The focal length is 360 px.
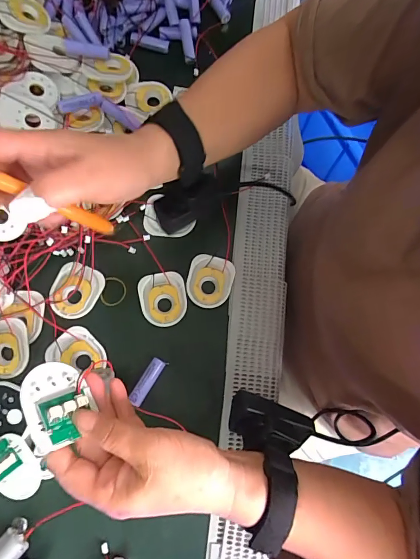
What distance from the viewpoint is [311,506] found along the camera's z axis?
0.259 meters

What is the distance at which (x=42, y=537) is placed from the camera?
329mm

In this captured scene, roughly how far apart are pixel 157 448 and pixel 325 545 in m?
0.141

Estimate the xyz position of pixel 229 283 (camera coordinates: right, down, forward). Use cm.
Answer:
(2.2, 0.4, 39.6)

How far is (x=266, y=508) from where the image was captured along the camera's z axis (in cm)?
24.8

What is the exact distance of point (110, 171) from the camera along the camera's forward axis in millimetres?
232

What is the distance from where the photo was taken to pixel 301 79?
1.051 ft

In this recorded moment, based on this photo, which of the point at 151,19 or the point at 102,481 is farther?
the point at 151,19

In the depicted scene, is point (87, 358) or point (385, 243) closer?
point (385, 243)

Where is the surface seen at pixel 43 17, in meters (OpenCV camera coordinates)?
(-0.193, -0.303, 0.416)

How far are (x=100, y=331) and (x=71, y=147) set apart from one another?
0.252 m

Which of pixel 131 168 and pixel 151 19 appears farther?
pixel 151 19

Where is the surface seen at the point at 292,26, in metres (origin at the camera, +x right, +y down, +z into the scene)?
(0.073, -0.224, 0.318)

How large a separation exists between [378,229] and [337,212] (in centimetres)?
8.1

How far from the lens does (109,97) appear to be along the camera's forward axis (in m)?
0.421

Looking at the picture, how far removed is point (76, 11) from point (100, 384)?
17.26 inches

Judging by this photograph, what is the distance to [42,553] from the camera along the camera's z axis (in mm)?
324

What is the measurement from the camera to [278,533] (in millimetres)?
250

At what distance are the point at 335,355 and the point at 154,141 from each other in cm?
25.2

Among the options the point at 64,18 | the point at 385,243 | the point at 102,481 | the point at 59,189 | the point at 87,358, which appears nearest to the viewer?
the point at 59,189

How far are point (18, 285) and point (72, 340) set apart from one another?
8.4 cm

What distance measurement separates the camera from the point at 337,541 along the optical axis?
0.253 m

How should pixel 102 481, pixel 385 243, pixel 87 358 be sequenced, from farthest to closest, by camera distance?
pixel 87 358 > pixel 385 243 > pixel 102 481
